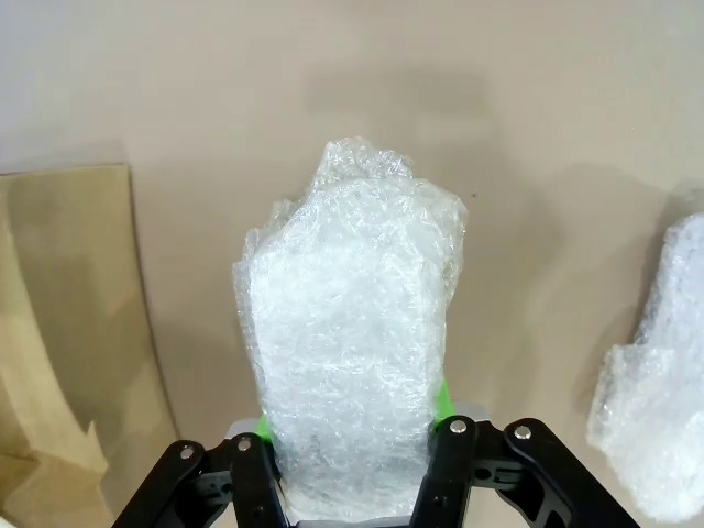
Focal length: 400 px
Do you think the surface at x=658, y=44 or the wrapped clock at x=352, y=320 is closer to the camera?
the wrapped clock at x=352, y=320
